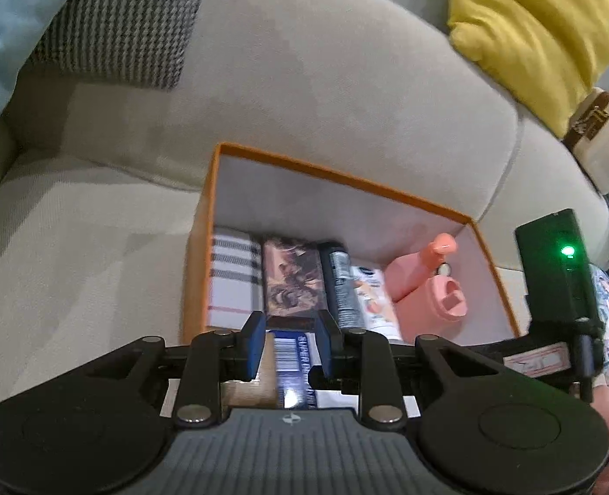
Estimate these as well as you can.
So how far away from us is pixel (x=319, y=108) in this picture?
Pixel (x=319, y=108) appears at a camera distance of 34.2 cm.
How far is pixel (x=397, y=134) from me, looking through this camera?
Along the camera's viewing axis, pixel (x=397, y=134) is 38.1 cm out.
Taking depth into account, what's the distance between pixel (x=31, y=374) and pixel (x=397, y=134)?
The distance from pixel (x=31, y=374) to pixel (x=397, y=134) is 46.0 cm.
Give the depth of pixel (x=31, y=374) relative to the camera.
The distance between the lens and pixel (x=31, y=374) is 17.1 cm.
